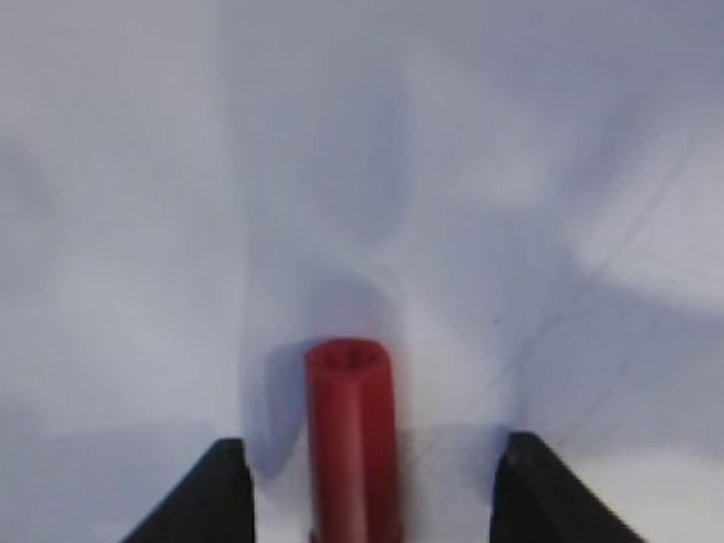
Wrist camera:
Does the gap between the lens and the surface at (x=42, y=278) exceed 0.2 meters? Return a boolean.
False
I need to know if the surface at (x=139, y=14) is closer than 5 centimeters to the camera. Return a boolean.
False
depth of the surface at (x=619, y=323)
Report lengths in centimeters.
Approx. 11.0 centimeters.
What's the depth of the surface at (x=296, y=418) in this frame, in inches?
Approx. 4.9 inches.
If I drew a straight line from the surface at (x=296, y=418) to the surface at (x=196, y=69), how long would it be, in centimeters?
Approx. 5.2 centimeters.
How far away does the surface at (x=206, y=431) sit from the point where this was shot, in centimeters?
Approx. 12.7 centimeters.
